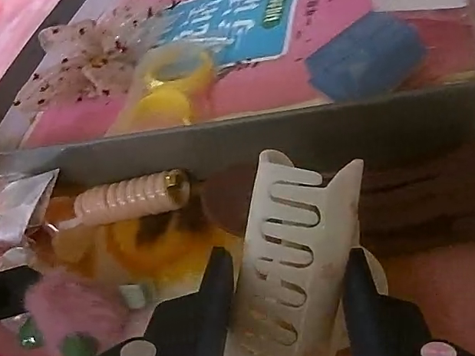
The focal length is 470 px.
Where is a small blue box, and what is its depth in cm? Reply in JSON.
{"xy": [363, 57], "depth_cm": 18.1}
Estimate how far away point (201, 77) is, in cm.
23.8
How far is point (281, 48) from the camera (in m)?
0.246
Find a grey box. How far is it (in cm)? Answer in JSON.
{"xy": [291, 126], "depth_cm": 16.2}
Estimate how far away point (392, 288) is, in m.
0.143
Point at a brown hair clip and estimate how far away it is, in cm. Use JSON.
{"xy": [437, 202], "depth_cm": 14.4}
